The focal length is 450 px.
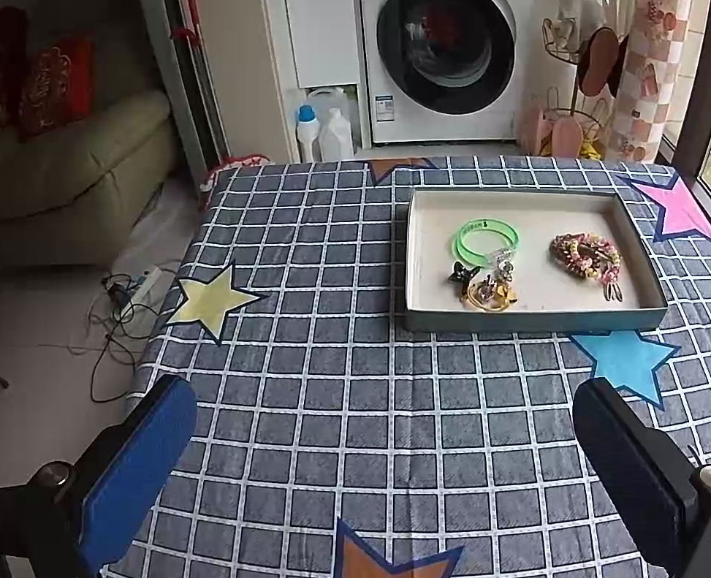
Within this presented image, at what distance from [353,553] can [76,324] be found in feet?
4.260

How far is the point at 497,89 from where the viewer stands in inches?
50.65

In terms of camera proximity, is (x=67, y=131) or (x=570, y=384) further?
(x=67, y=131)

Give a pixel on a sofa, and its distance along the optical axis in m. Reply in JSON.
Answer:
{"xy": [48, 174], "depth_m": 1.040}

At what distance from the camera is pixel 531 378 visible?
0.413 meters

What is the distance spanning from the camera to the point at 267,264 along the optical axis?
0.561 meters

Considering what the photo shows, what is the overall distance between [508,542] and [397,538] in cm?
9.1

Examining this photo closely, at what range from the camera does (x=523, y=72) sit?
1.432 meters

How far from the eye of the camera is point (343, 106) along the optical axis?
63.69 inches

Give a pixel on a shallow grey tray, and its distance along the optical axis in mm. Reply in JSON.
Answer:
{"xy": [534, 321], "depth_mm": 433}

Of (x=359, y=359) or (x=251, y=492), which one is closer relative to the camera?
(x=251, y=492)

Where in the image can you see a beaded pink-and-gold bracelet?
[585, 256]

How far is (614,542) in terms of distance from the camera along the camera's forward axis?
0.290 m

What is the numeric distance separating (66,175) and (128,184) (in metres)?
0.197

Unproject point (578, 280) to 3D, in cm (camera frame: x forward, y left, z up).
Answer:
(48.2, -25.9, 0.6)

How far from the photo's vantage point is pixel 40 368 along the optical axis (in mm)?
1150

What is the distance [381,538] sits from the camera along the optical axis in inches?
12.99

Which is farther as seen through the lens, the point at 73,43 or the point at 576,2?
the point at 73,43

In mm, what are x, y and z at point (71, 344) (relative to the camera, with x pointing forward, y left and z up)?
(1204, 885, -191)

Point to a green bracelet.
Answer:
(487, 237)

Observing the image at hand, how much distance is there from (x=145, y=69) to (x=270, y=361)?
1.336 m
